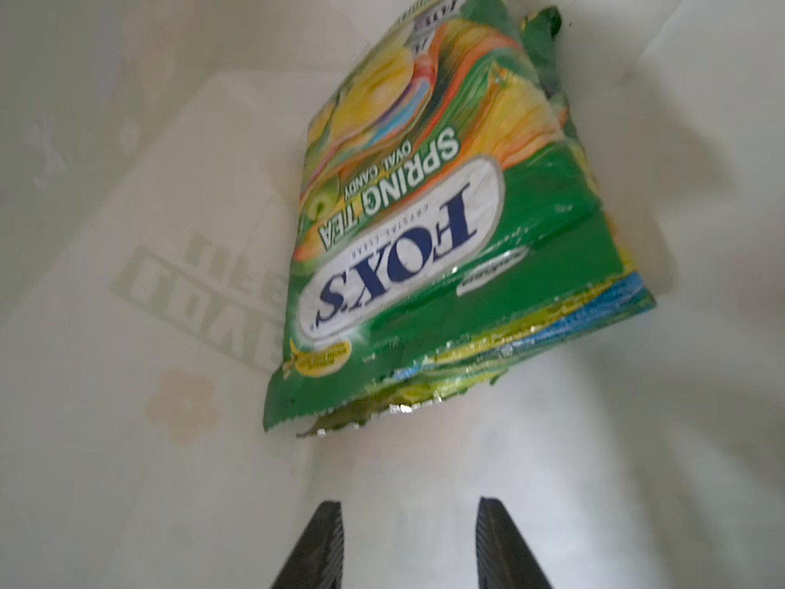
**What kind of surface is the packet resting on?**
A pale surface with faint printed designs

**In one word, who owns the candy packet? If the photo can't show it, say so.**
Unknown

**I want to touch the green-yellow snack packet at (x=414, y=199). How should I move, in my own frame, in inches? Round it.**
It's 0 inches right, 2 inches up and 4 inches forward.

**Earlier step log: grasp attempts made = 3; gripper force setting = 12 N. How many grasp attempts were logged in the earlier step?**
3 attempts

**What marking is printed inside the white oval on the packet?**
The white oval has the word FOX'S printed in large dark blue letters.

